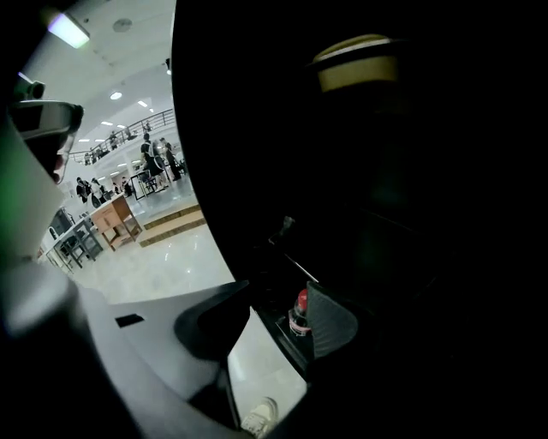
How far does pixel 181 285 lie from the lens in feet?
2.886

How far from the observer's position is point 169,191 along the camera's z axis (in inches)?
118.25

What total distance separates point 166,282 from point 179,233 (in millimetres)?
874

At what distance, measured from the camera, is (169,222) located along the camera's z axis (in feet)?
5.621

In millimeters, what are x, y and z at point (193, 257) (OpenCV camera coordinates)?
(-850, 379, 1156)

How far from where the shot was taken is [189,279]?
93.1 centimetres

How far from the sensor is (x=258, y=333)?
58.4cm

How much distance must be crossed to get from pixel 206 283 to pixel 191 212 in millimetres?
1439

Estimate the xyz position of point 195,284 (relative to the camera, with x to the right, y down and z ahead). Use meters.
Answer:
(-0.658, 0.518, 0.887)

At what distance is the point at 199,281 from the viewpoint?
90.9 cm

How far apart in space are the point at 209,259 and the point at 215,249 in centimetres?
12.9

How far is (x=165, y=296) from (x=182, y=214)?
1.413m

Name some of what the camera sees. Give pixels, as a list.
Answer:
- bottle (299, 314)

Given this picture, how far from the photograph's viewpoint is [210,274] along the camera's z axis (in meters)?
0.967

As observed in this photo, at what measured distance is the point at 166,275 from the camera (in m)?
0.964
